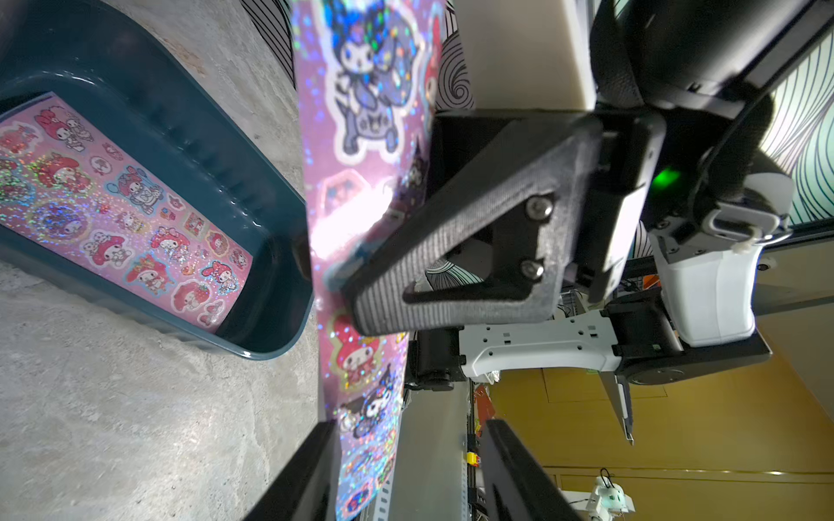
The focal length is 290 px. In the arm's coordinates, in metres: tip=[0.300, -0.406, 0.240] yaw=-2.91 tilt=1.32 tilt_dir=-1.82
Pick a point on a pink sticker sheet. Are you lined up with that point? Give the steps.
Pink sticker sheet: at (82, 199)
Where the gripper would land if it went straight down: (358, 433)
Offset right in the image: about -0.076 m
Offset up in the image: about 0.133 m
Image right, in the arm's axes = (cos(yaw), sin(yaw)) = (cos(-2.91), sin(-2.91)) = (-0.973, -0.230)
Image up, in the arm's axes = (-sin(yaw), cos(yaw)) = (0.230, -0.973)
Move = offset right * image right + offset up * image up = -0.076 * (-0.973, -0.230) + 0.133 * (0.230, -0.973) = (0.105, -0.112) m
New position = tip + move = (0.300, -0.406) + (0.105, -0.112) = (0.405, -0.518) m
Distance to move = sqrt(0.105^2 + (-0.112)^2) = 0.154 m
Lined up (within 0.02 m)? 0.154 >= 0.02, so no
